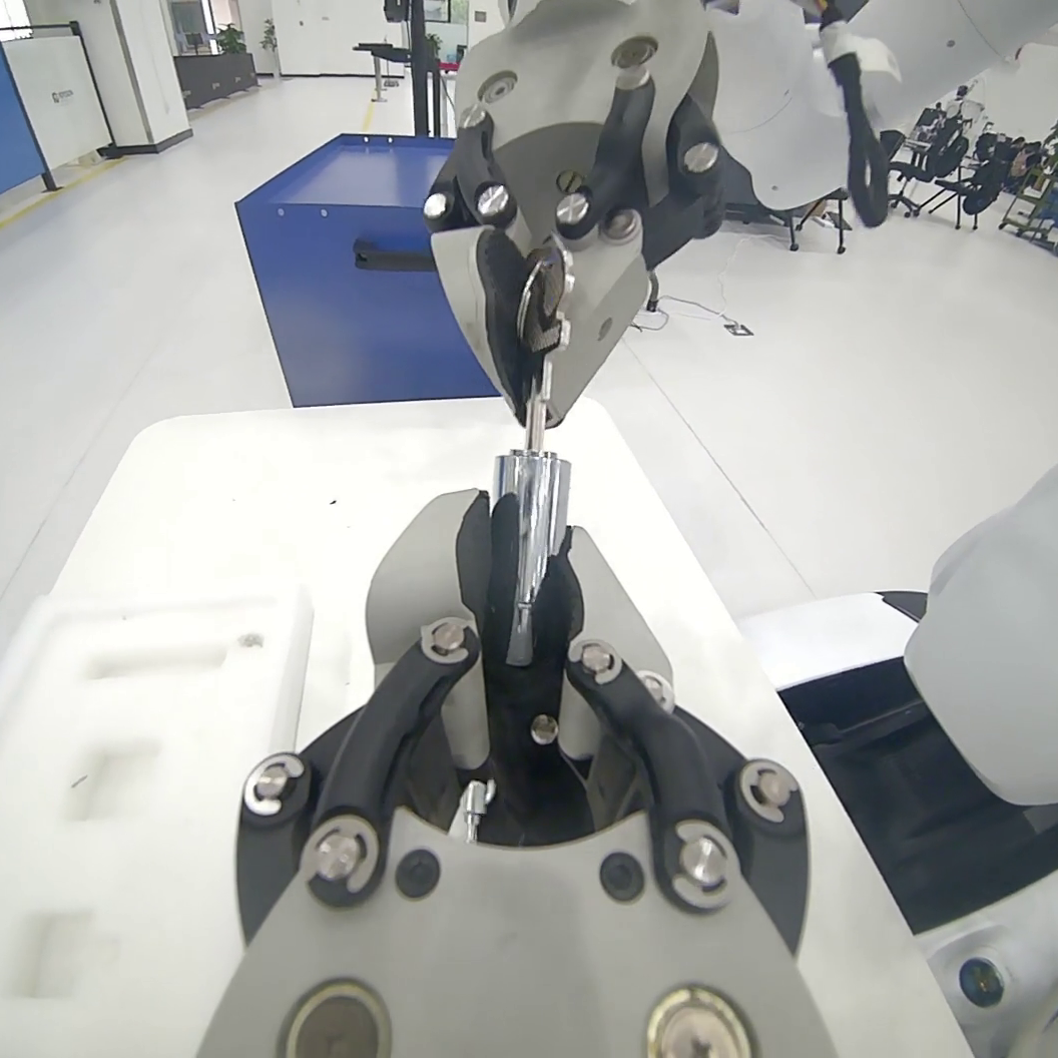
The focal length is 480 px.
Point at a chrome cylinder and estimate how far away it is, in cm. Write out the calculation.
Pixel: (535, 479)
Edge pixels: (519, 664), (534, 452)
Size in pixels = √((534 − 519)² + (664 − 452)²) = 213 px
Actual size ≈ 4.8 cm
Distance from the camera = focal length × actual size / size in pixels = 480 × 4.8 / 213 = 10.8 cm
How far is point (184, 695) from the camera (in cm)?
32.0
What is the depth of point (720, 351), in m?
2.25
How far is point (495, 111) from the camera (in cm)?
12.7
